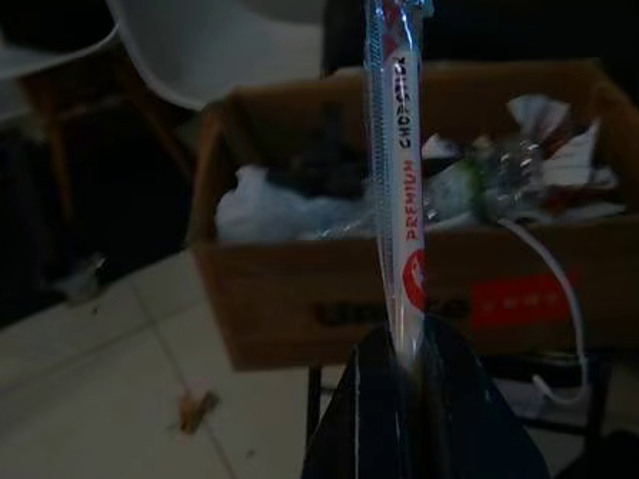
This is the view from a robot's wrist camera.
How far into the scene is the point at (389, 426), counting from the camera in m? Digits only.
0.07
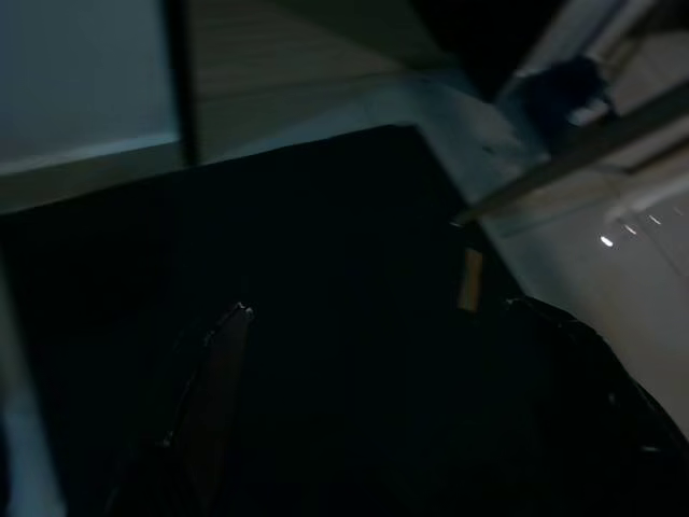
How far into the scene is the point at (495, 186), counting from the camera in m? Digits only.
1.03
